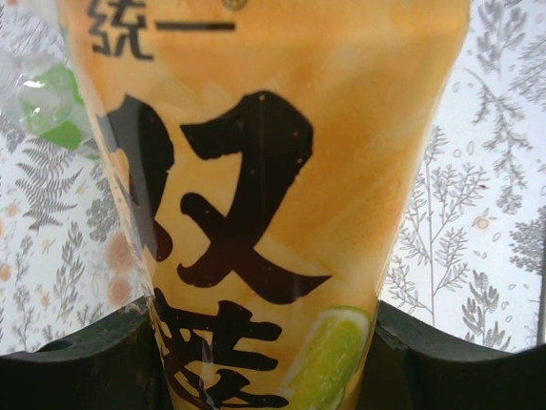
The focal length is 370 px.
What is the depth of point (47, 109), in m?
0.31
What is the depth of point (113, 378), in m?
0.07
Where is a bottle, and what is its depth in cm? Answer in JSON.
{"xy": [36, 91], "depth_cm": 30.0}
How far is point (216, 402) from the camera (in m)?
0.08
